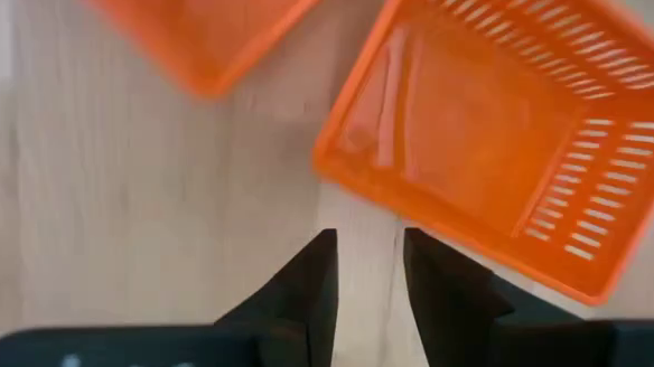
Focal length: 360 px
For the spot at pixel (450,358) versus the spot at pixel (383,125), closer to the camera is the spot at pixel (450,358).
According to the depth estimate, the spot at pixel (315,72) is 7 inches from the camera.
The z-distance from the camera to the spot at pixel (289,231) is 8 inches.
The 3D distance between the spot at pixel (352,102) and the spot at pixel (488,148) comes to 3 inches.
